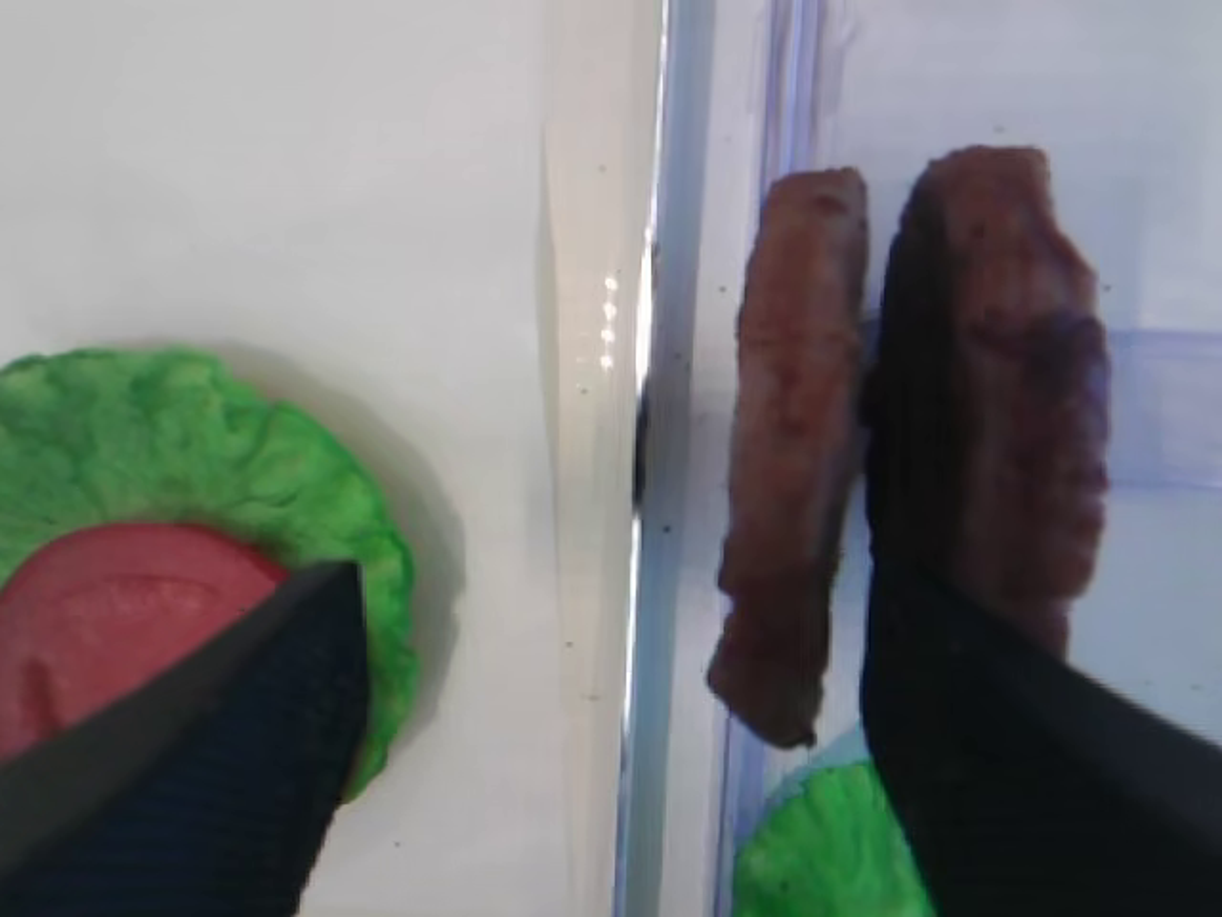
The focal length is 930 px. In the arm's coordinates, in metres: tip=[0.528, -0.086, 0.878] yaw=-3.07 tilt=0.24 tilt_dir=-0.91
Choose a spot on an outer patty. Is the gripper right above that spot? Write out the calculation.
Outer patty: at (1003, 344)
Where the gripper would land: (664, 469)
Error right in the image: about 0.046 m
Error up in the image: about 0.037 m
Image right, in the arm's axes = (cos(yaw), sin(yaw)) = (cos(-3.07), sin(-3.07)) = (-0.997, -0.072)
Image up, in the arm's axes = (-sin(yaw), cos(yaw)) = (0.072, -0.997)
Move = error right * image right + error up * image up = 0.046 * (-0.997, -0.072) + 0.037 * (0.072, -0.997) = (-0.043, -0.040) m
Target = tip + move = (0.528, -0.086) + (-0.043, -0.040) = (0.485, -0.126) m
Distance to move = sqrt((-0.043)^2 + (-0.040)^2) = 0.059 m
Lined up (within 0.02 m)? 0.059 >= 0.02, so no
